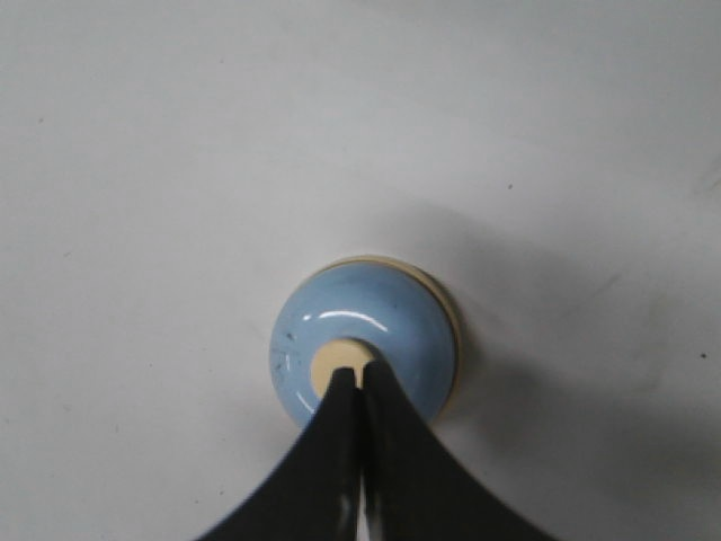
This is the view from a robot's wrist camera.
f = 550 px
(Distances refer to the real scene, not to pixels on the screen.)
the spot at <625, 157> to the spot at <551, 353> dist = 0.07 meters
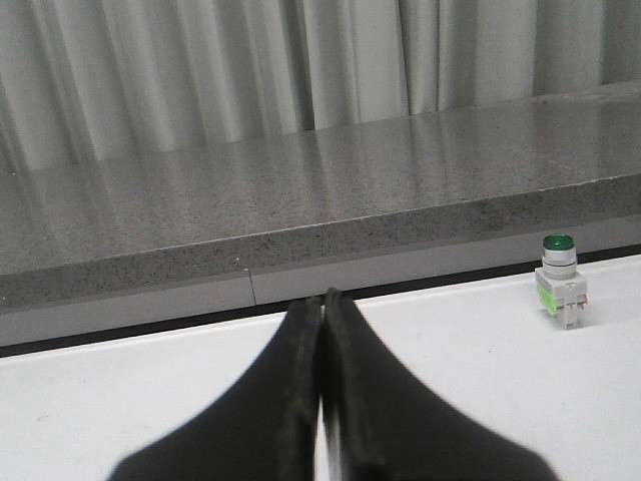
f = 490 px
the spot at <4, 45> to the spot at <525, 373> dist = 1.13 meters
